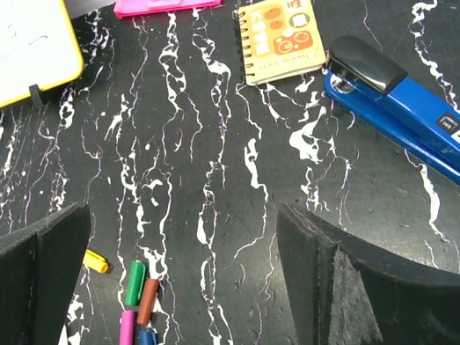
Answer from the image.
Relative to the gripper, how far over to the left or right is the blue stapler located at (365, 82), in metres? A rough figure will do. 0.14 metres to the right
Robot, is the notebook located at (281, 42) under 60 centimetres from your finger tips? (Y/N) Y
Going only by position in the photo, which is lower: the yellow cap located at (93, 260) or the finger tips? the yellow cap located at (93, 260)
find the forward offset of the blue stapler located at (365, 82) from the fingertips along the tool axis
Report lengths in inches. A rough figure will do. roughly 6 inches
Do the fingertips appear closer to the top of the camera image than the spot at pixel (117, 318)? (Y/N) Y
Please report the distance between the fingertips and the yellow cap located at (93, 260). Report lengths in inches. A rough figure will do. roughly 10 inches
